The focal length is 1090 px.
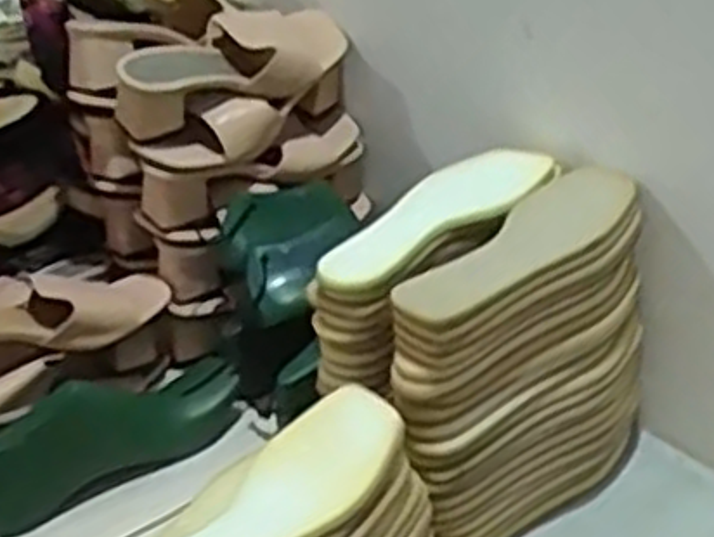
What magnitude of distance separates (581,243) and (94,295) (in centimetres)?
47.0

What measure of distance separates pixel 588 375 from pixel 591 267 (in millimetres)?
94

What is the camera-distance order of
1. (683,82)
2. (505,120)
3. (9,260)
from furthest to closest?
1. (9,260)
2. (505,120)
3. (683,82)

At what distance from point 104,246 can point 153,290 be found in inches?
6.42

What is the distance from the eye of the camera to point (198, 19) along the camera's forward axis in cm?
113.6

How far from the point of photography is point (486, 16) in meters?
0.875

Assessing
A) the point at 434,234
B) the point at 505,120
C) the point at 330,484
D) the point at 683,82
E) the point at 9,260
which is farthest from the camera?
the point at 9,260

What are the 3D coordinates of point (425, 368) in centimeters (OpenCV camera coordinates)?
(4.7, 6.7, 74.1)

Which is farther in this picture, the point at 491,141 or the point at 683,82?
the point at 491,141

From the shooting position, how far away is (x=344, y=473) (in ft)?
2.282

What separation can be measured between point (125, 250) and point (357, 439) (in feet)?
1.833

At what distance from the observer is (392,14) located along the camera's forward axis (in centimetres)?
100.0

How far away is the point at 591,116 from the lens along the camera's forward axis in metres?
0.854

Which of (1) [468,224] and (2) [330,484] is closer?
(2) [330,484]

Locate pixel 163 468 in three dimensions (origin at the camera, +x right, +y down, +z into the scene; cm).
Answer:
(-16.7, 17.4, 97.6)

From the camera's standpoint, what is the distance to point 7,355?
953 millimetres

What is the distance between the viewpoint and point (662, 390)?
0.922 m

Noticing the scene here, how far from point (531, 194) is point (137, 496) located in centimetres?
42.2

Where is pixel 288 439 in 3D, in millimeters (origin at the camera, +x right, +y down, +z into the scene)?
(-45, 114, 745)

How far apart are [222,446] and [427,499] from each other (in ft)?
0.997

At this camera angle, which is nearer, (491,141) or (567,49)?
(567,49)

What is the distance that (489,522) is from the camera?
32.95 inches

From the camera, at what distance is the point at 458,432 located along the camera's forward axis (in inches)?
30.42
